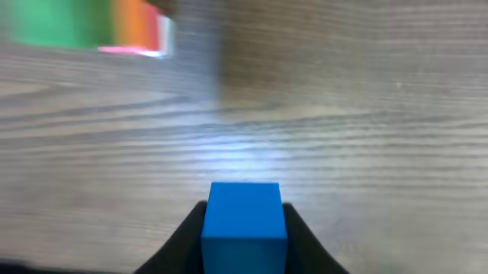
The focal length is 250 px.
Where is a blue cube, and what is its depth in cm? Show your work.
Pixel: (245, 237)
Endpoints: (203, 228), (285, 228)
Apparent span = 285 − 203 = 82 px
Physical span ≈ 2.5 cm
Distance = focal length × physical span / apparent span = 250 × 2.5 / 82 = 7.6 cm
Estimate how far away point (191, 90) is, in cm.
19.6
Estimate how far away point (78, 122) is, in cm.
21.0
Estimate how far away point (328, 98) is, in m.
0.19
